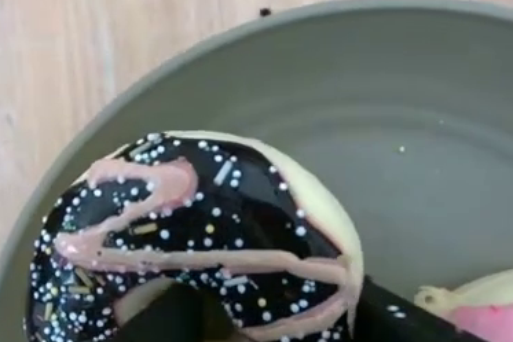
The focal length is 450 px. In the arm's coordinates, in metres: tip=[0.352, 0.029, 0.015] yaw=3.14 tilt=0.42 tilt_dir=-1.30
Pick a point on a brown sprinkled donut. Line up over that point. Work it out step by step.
Brown sprinkled donut: at (198, 263)
Spot straight below the gripper: (272, 291)
Offset right in the picture ≈ -0.014 m
Offset up in the picture ≈ 0.008 m
Picture right, in the arm's axes = (cos(yaw), sin(yaw)) = (cos(3.14), sin(3.14)) = (-1.000, 0.002)
Picture up, in the arm's axes = (-sin(yaw), cos(yaw)) = (-0.002, -1.000)
Move = offset right · picture right + offset up · picture up = -0.014 · (-1.000, 0.002) + 0.008 · (-0.002, -1.000) = (0.014, -0.008) m
Goal = tip + move = (0.352, 0.029) + (0.014, -0.008) = (0.366, 0.021) m
Length of the move = √(0.014² + (-0.008)²) = 0.016 m
Already lined up (within 0.02 m)? 0.016 < 0.02, so yes
